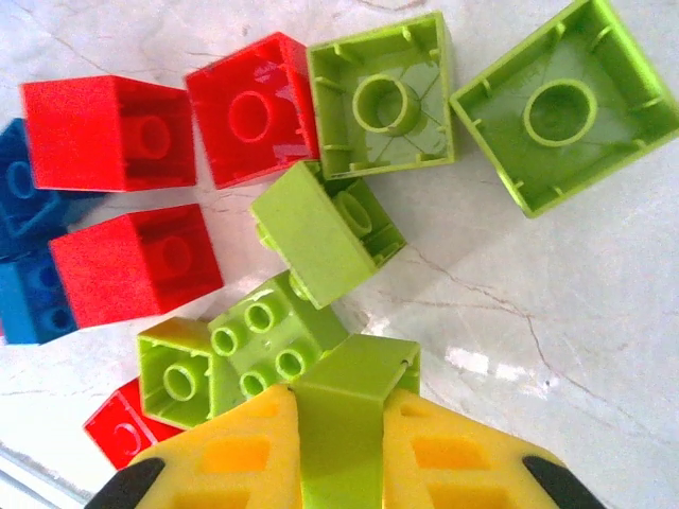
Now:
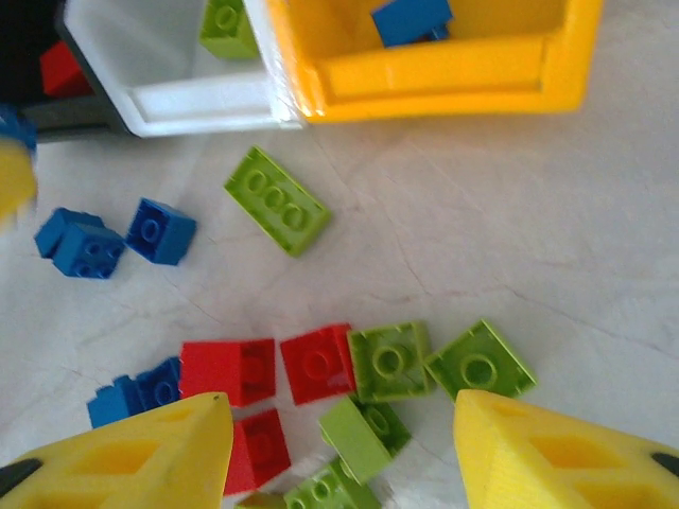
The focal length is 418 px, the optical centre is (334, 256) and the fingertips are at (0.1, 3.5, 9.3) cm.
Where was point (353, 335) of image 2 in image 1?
[318, 52]
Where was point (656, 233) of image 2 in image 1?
out of view
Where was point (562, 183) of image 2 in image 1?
out of view
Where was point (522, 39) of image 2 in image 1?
out of view
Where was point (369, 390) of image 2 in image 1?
[343, 160]
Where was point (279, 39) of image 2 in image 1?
out of view
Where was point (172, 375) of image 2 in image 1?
[25, 148]
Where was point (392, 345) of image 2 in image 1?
[391, 72]
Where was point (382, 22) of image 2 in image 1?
out of view
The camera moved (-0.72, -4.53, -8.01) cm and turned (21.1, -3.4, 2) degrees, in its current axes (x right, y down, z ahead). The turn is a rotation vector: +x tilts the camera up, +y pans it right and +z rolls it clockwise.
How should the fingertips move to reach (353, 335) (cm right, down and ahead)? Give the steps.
Match in image 1: (318, 52)
Lens distortion: small
With the camera's turn undone = (318, 52) rotated by (-21.1, 3.4, -2) degrees = (340, 220)
Parallax in y = 220 - 335 = -115 px
Pixels from centre = 220 - 256 = -36 px
Depth = (focal length * move down - pixels from centre * move ahead) / parallax = (418 * (-4.53) - (-36) * (-8.01)) / (-115) = (-1893.54 - 288.36) / (-115) = -2181.9 / (-115) = 19.0 cm
Right of the camera = (x - centre x) * depth / focal length = (353 - 334) * 19.0 / 418 = 0.9 cm
Down from the camera = (y - centre y) * depth / focal length = (335 - 256) * 19.0 / 418 = 3.6 cm
Offset = (right, down, depth) - fingertips = (0.9, 3.6, 19.0) - (0.1, 3.5, 9.3) = (0.8, 0.1, 9.7) cm
Would closing now pinch that exact spot? no
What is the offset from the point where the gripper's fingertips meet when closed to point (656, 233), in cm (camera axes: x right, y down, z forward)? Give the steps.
Match in image 1: out of view, so can't triangulate
Estimated depth ≈ 16.4 cm
Right of the camera ≈ 12.8 cm
Down from the camera ≈ -0.9 cm
Offset = (right, down, depth) - fingertips = (12.8, -0.9, 16.4) - (0.1, 3.5, 9.3) = (12.7, -4.4, 7.1) cm
Would closing now pinch that exact spot? no
